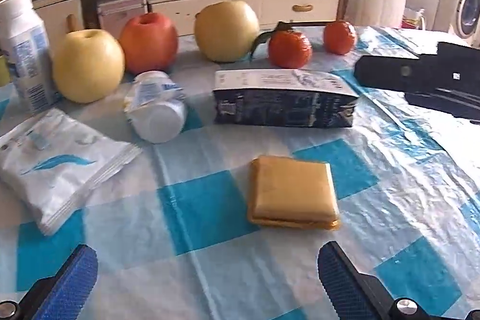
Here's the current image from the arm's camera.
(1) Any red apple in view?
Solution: Yes.
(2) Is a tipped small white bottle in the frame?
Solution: Yes.
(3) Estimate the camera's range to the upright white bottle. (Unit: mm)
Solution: 241
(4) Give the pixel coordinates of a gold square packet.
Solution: <292, 193>
